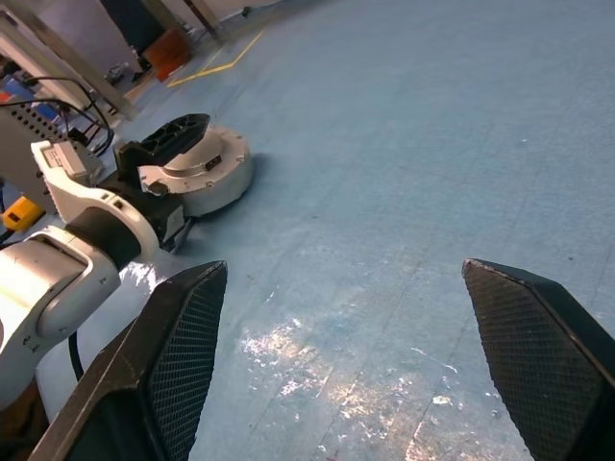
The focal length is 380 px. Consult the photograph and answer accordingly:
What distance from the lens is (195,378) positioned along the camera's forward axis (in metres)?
0.077

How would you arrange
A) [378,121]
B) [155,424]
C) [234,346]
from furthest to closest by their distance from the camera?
[378,121]
[234,346]
[155,424]

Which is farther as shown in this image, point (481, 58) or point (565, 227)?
point (481, 58)

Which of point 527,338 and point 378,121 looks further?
point 378,121

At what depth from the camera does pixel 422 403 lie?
15.2cm

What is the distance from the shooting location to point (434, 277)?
0.186m

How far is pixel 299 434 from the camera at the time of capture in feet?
0.555

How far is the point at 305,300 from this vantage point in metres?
0.217

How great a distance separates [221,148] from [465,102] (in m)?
0.192

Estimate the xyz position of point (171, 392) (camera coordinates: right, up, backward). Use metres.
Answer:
(-0.023, -0.028, -0.066)

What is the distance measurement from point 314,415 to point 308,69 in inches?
14.66

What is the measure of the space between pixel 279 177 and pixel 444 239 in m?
0.159

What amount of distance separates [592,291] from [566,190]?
5.3 centimetres

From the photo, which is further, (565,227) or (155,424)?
(565,227)

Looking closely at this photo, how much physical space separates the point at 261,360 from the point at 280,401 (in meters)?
0.028

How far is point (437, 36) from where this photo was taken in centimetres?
31.7

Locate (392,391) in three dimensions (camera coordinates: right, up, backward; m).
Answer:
(0.038, -0.068, -0.161)

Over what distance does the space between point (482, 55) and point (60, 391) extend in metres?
0.408

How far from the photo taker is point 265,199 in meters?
0.306

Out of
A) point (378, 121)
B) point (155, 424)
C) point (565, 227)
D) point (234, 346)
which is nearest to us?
point (155, 424)

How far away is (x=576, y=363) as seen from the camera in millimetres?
62

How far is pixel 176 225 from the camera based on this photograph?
0.991ft

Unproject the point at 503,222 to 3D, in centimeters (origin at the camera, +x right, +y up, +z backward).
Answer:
(9.6, 0.4, -18.4)
